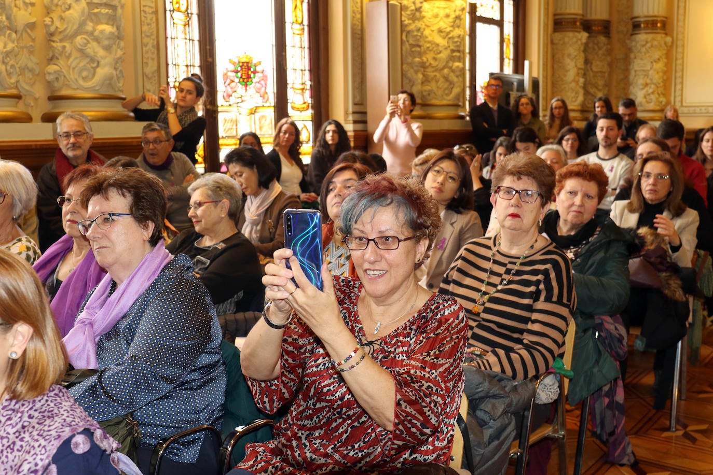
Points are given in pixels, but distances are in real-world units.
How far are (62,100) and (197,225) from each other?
2598 mm

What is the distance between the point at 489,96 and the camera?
8.71 meters

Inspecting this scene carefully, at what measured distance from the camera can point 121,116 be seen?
558 cm

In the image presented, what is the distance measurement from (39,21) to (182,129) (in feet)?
4.16

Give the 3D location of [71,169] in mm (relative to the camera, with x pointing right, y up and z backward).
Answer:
(-1817, 436, -4652)

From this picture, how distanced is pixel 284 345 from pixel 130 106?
4363 mm

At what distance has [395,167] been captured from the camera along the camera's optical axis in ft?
24.6

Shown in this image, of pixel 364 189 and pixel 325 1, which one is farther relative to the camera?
pixel 325 1

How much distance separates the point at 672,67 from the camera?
13023 mm

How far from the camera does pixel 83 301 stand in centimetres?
270

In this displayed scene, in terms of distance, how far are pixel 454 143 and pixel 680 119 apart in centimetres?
606

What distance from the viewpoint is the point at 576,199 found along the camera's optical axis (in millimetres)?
3318

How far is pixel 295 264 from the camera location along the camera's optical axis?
1.59m

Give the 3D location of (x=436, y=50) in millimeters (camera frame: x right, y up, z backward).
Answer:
(991, 2319, -9008)

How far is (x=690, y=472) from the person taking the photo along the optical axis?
129 inches

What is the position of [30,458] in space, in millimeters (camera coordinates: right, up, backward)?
(-566, -385, -1267)

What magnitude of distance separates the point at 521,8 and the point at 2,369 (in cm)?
1148

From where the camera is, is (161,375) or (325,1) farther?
(325,1)

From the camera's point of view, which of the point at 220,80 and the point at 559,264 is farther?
the point at 220,80

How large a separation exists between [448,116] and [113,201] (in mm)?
7122

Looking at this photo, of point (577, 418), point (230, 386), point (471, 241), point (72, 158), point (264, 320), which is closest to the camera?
point (264, 320)

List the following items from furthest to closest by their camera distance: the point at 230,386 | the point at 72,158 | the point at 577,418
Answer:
the point at 72,158 → the point at 577,418 → the point at 230,386

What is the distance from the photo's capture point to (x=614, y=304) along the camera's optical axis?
3021 millimetres
